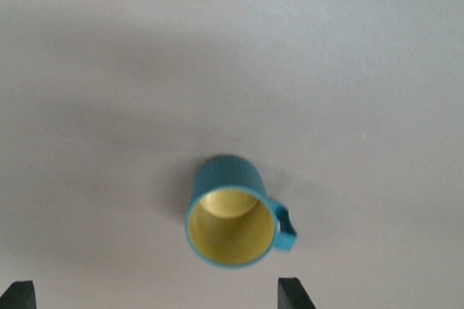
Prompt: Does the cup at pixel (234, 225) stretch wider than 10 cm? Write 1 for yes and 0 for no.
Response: 0

